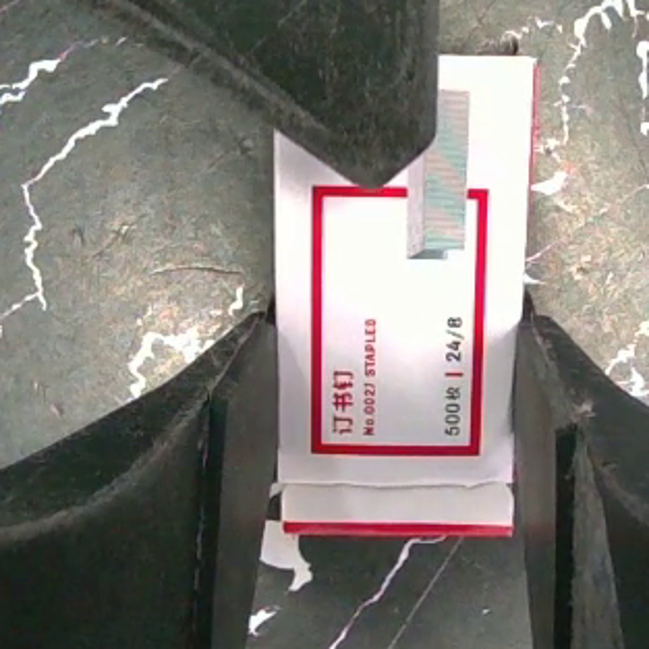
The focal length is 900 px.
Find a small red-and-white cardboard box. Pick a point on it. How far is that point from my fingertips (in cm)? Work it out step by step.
Where the fingertips would meet: at (395, 333), depth ≈ 14.9 cm
Small red-and-white cardboard box: at (394, 320), depth ≈ 14.0 cm
Forward = object depth − fingertip depth = 14.0 − 14.9 = -0.9 cm
Right of the fingertips ≈ 0.0 cm
Down from the fingertips ≈ -0.3 cm
Straight-line distance = √(forward² + right² + down²) = √((-0.9)² + 0.0² + (-0.3)²) = 0.9 cm
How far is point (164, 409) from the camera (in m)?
0.10
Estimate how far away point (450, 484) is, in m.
0.14
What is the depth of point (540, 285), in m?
0.15
